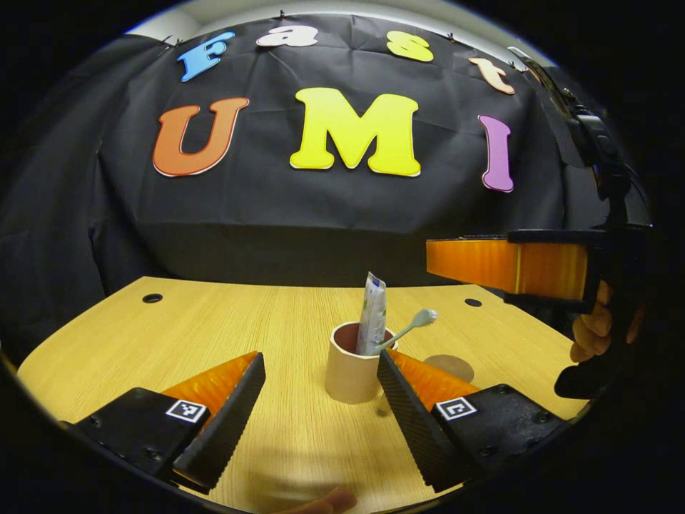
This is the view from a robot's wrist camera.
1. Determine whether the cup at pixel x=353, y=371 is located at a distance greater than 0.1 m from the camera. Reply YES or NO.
YES.
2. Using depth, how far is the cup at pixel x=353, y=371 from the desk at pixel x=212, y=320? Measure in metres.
0.283 m.
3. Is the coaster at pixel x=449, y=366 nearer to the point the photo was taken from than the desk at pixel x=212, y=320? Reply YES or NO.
YES.
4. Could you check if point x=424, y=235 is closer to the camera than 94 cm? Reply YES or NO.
YES.
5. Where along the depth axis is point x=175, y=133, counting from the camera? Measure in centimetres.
41.9 cm.
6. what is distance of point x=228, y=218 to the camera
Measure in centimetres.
48.8 cm.
